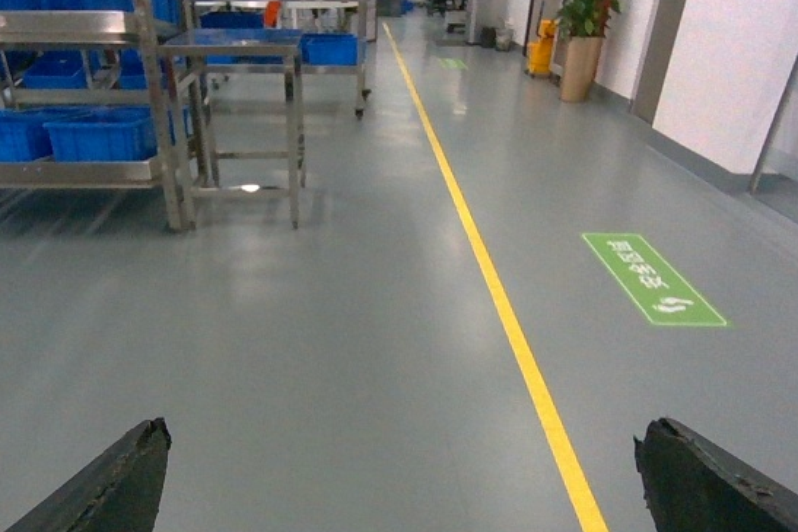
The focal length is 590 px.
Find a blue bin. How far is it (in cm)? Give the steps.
Position in the image: (104, 134)
Endpoints: (51, 139), (154, 132)
Span in pixels = √((154 − 51)² + (139 − 132)²) = 103 px
True span ≈ 39.5 cm
Depth = focal length × true span ÷ span in pixels = 590 × 39.5 ÷ 103 = 226.3 cm
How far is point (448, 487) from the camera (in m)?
1.381
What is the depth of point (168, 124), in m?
2.380
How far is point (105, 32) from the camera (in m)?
2.068
